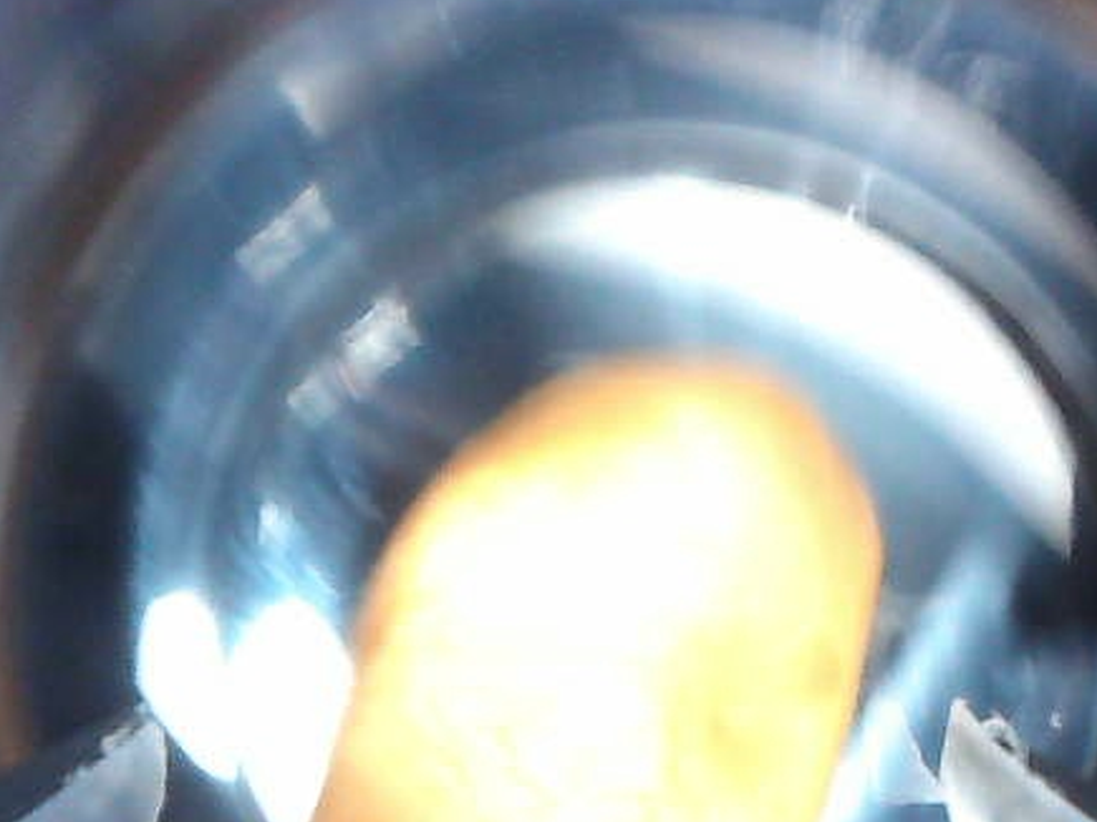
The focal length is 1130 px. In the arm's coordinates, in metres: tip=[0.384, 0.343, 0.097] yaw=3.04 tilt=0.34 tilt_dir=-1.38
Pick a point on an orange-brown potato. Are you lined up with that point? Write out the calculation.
Orange-brown potato: pixel (583, 742)
Spot straight below the gripper: (576, 740)
Gap right in the image: about 0.003 m
Gap up in the image: about 0.006 m
Image right, in the arm's axes = (cos(yaw), sin(yaw)) = (cos(3.04), sin(3.04)) = (-0.995, 0.101)
Image up, in the arm's axes = (-sin(yaw), cos(yaw)) = (-0.101, -0.995)
Move = gap right * image right + gap up * image up = 0.003 * (-0.995, 0.101) + 0.006 * (-0.101, -0.995) = (-0.004, -0.006) m
New position = tip + move = (0.384, 0.343) + (-0.004, -0.006) = (0.380, 0.337) m
Distance to move = sqrt((-0.004)^2 + (-0.006)^2) = 0.007 m
Lined up (within 0.02 m)? 0.007 < 0.02, so yes
